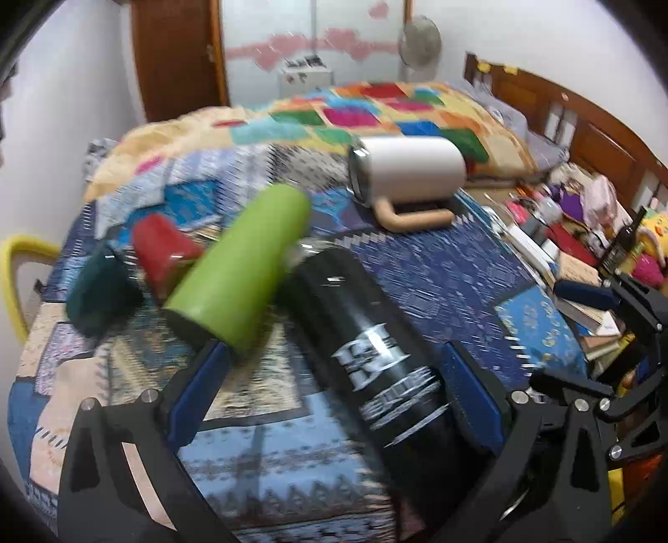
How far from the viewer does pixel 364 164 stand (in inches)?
10.01

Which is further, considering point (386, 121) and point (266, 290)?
point (386, 121)

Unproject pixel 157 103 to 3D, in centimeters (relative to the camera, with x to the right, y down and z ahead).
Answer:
(-178.4, -166.8, 170.5)

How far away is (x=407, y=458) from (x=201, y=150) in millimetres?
589

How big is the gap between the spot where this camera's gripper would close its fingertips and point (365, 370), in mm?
25

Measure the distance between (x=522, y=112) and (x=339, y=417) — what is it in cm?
154.9

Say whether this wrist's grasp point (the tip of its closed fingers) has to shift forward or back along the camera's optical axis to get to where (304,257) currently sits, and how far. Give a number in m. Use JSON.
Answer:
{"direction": "forward", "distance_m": 0.035}

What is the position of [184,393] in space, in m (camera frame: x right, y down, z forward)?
(-0.051, 0.042, 0.068)

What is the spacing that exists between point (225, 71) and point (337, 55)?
0.885 m

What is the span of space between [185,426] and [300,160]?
51.6 centimetres

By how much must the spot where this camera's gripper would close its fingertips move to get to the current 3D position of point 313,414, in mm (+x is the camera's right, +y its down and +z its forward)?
(-14, 61, 19)

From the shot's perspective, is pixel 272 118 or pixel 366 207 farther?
pixel 272 118

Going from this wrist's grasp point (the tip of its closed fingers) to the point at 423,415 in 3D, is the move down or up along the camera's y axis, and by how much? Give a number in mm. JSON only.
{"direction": "down", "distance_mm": 30}

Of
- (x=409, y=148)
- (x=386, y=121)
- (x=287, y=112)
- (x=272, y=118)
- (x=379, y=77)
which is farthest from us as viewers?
(x=379, y=77)

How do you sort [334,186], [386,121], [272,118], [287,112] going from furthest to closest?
[386,121]
[287,112]
[272,118]
[334,186]

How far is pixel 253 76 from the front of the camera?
1.492 meters

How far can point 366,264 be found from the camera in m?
0.245

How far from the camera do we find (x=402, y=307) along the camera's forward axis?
0.209 meters

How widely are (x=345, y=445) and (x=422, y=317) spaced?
0.118 metres

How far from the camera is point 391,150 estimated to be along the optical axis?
0.838 feet

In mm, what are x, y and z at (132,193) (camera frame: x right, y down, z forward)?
(-445, -166, 418)

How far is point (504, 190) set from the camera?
0.736 metres

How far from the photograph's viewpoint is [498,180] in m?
0.732

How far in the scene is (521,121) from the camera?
77.8cm

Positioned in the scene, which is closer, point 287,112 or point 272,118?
point 272,118

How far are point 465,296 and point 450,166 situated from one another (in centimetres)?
15.8

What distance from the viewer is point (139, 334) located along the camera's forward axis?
0.602 feet
